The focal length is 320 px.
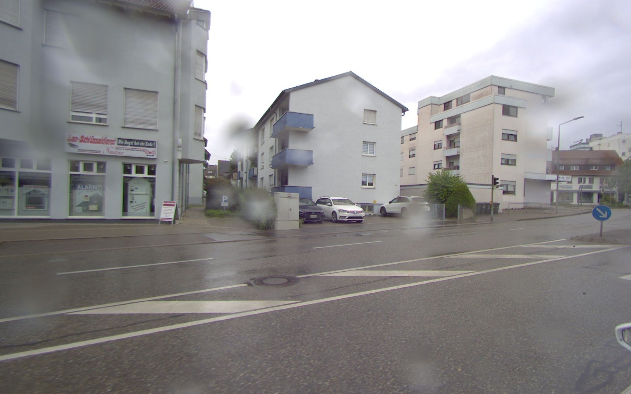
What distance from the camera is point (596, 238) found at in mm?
11814

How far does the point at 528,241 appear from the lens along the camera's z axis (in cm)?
1098

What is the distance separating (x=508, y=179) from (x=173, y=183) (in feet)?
122

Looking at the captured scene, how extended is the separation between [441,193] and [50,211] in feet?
79.1

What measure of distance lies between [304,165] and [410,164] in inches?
1320

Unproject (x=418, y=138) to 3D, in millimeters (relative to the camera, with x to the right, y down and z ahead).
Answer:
(15369, -9038, 49563)

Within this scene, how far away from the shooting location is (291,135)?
25.1 meters

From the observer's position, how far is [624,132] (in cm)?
7616

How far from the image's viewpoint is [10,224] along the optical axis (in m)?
12.3

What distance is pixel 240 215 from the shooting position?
21053 millimetres

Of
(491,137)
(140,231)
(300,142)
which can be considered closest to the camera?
(140,231)

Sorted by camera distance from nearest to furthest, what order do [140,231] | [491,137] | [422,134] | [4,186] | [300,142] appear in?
[140,231]
[4,186]
[300,142]
[491,137]
[422,134]

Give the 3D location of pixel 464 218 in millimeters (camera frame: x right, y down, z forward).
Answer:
(10894, 1375, 24056)

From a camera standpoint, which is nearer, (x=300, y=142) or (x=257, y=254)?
(x=257, y=254)

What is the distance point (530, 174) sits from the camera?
39837mm

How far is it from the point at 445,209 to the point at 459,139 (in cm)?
2053

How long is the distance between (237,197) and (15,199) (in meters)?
14.5

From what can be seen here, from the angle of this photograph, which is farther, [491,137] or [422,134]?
[422,134]

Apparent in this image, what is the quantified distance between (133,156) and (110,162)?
934 mm

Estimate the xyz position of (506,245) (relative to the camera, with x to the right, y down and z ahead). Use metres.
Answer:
(5.91, 1.39, 10.14)

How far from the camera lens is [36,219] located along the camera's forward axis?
1349 cm

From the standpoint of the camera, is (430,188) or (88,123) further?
(430,188)

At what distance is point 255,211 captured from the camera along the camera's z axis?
50.4ft
